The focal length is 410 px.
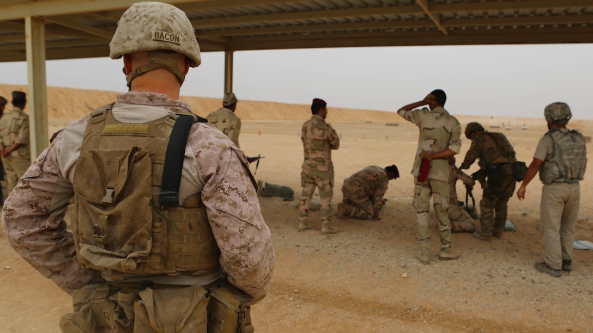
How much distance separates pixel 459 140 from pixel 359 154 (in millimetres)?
12229

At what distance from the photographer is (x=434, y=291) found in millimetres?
4375

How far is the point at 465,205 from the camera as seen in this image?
7.53m

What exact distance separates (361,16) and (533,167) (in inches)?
120

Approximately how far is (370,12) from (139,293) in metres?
5.29

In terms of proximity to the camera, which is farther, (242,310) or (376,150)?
(376,150)

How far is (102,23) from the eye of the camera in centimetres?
713

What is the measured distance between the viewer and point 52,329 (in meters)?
3.45

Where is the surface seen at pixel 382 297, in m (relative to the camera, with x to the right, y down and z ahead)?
(0.89, 1.34, 4.23)

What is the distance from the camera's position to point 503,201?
6.12 meters

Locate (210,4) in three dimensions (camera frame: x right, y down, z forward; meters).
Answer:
(-1.15, -2.15, 5.46)

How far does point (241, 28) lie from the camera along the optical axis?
7.54 metres

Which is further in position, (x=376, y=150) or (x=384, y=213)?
(x=376, y=150)

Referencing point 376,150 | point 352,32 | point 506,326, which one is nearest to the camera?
point 506,326

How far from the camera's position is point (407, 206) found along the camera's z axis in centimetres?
822

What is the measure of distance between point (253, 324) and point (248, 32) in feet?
18.1

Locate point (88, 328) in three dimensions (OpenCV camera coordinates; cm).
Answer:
(-79, 62, 157)

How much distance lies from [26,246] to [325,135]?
16.4 feet

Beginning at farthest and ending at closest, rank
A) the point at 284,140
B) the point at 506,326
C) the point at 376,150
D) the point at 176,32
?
the point at 284,140, the point at 376,150, the point at 506,326, the point at 176,32

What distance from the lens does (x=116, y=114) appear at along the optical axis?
5.07 feet

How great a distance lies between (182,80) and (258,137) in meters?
23.9

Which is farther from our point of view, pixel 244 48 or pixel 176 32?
pixel 244 48

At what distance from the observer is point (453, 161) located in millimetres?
6348
